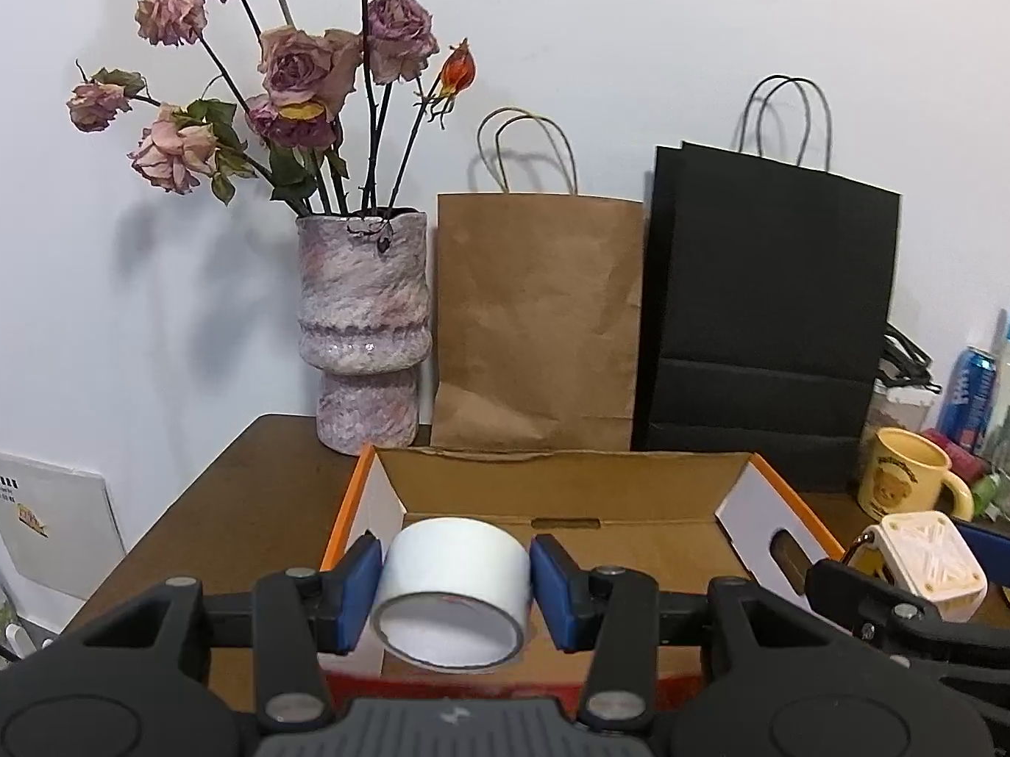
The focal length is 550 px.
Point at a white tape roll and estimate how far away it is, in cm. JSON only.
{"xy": [454, 587], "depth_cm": 12.3}
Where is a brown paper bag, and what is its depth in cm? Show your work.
Pixel: (535, 275)
Endpoints: (438, 294), (639, 302)
Apparent size = √((639 − 438)² + (302 − 294)²) = 201 px
True size ≈ 19.9 cm
Distance from the camera = focal length × true size ÷ apparent size = 550 × 19.9 ÷ 201 = 54.5 cm
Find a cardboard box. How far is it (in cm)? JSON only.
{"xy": [683, 517], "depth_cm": 44.2}
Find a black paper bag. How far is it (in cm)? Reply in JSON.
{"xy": [769, 262], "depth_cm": 42.5}
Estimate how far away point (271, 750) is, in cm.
5.0
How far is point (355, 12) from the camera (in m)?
0.47
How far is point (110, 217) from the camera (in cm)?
58.8
